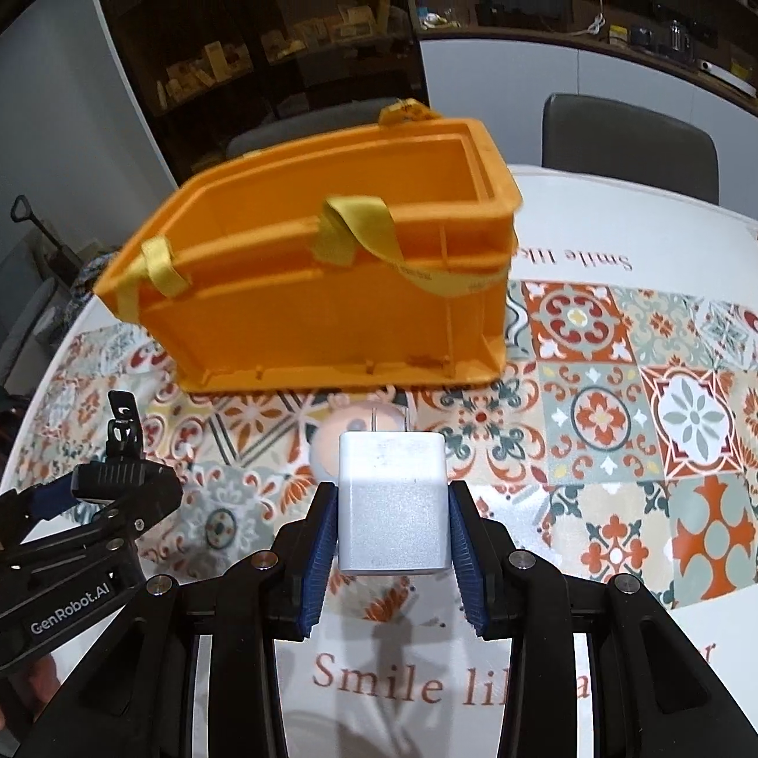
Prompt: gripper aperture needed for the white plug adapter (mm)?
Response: 35 mm

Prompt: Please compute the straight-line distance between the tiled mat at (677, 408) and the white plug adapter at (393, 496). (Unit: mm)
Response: 256 mm

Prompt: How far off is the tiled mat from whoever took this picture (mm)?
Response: 222 mm

